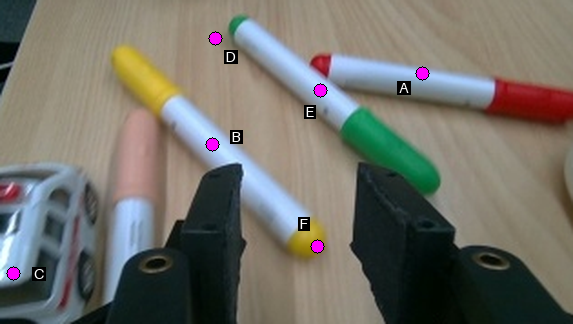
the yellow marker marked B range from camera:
159 mm
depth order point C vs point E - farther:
point E
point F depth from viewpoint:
146 mm
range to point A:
196 mm
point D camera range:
219 mm
